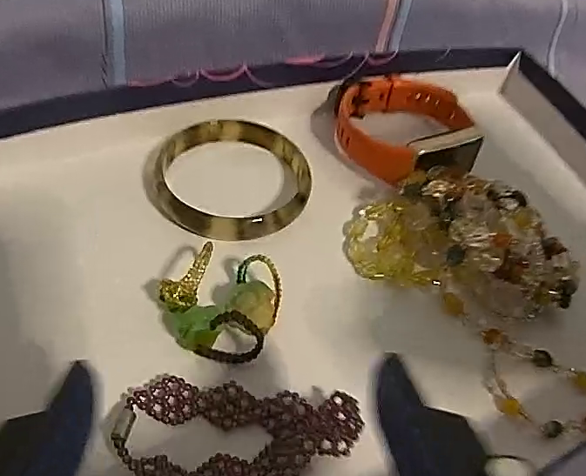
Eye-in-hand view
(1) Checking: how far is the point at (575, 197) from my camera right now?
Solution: 9.7 inches
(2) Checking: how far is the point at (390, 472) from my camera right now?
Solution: 5.8 inches
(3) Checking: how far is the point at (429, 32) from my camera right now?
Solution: 12.9 inches
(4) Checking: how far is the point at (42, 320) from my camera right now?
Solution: 6.3 inches
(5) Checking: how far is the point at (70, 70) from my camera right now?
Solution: 9.8 inches
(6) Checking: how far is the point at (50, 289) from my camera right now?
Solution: 6.6 inches
